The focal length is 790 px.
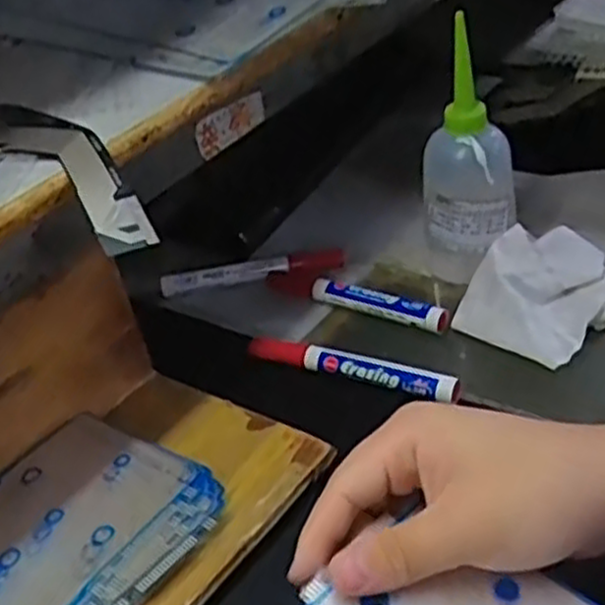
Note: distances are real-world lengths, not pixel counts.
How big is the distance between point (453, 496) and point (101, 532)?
18.3 centimetres

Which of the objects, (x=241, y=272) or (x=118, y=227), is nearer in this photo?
(x=118, y=227)

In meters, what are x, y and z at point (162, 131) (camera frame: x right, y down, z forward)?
(-0.065, -0.080, 0.367)

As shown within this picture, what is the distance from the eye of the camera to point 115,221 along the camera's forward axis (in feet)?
1.04

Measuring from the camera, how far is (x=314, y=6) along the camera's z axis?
435mm

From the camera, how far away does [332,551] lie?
321 mm

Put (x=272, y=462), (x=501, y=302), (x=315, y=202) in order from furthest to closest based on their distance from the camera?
(x=315, y=202), (x=501, y=302), (x=272, y=462)

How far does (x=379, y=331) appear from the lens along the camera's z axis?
550mm

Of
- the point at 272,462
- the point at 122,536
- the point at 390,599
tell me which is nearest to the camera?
the point at 390,599

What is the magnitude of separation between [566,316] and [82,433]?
31.1 cm

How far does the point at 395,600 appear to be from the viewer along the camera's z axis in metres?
0.31

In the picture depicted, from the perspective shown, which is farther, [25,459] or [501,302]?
[501,302]

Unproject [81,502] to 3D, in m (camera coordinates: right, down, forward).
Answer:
(-0.118, 0.106, 0.413)

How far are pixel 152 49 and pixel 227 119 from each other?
6.3 cm

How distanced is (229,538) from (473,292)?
9.21 inches

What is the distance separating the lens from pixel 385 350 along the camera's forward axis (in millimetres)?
551

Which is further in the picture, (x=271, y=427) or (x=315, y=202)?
(x=315, y=202)

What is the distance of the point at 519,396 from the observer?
504 mm

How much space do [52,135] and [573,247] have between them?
1.189 feet

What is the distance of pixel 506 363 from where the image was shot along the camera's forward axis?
50.8 cm

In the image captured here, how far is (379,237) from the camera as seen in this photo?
0.67 m

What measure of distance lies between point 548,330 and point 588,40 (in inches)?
11.06

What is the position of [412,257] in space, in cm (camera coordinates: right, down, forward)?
(8.4, -3.4, 60.5)
